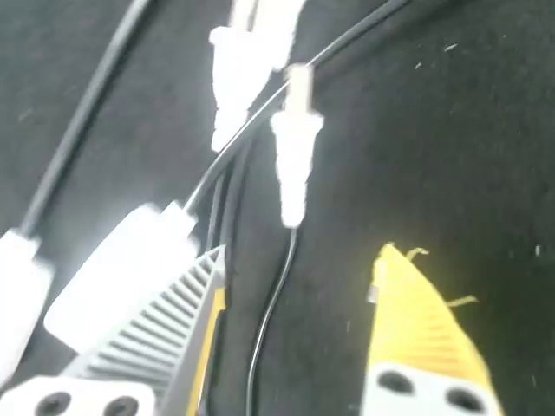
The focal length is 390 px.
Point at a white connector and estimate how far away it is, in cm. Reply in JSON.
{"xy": [297, 125], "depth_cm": 13.4}
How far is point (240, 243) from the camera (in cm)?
14.6
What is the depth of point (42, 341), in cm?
15.3
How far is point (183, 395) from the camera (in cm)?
8.3
